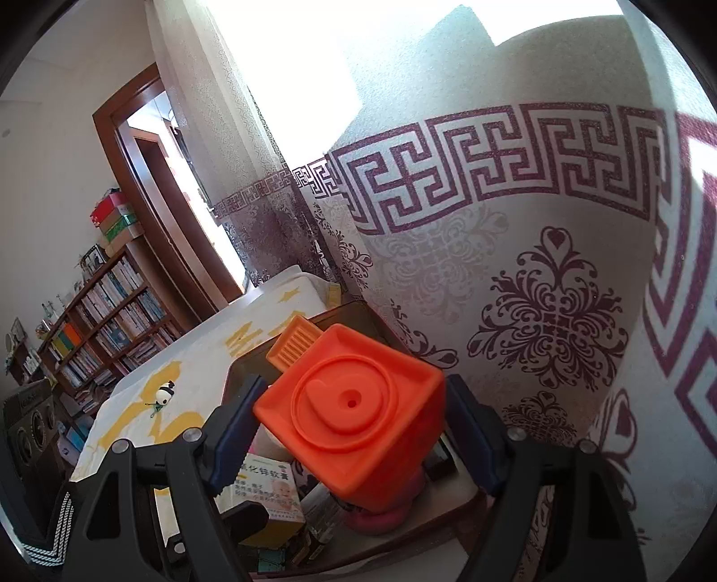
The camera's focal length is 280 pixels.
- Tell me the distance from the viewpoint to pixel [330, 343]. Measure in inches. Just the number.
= 4.3
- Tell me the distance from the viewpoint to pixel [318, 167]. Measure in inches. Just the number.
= 11.5
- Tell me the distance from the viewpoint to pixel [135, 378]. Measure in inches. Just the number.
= 23.8
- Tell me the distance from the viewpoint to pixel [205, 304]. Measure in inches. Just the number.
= 64.0
